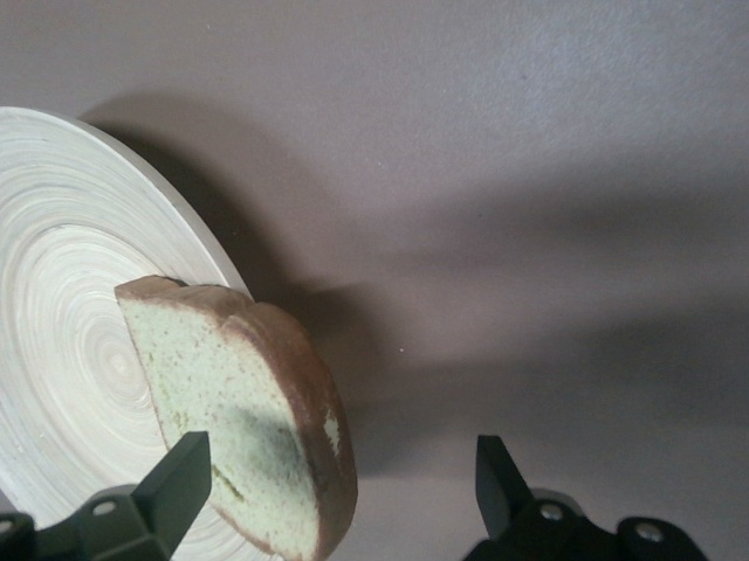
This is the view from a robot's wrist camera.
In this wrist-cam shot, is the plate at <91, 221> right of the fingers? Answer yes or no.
no
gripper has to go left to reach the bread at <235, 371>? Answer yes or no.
yes
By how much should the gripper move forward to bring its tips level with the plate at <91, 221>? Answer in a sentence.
The plate at <91, 221> lies ahead of the gripper tips, along the gripper axis, by 0.091 meters.
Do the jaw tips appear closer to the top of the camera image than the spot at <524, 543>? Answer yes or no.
Yes.
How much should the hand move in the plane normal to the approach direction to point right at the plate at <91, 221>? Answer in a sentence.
Aligning the claw with the plate at <91, 221> in gripper coordinates takes 0.143 meters to the left and 0.083 meters up.
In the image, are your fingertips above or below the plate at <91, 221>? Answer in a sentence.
In the image, the fingertips are below the plate at <91, 221>.
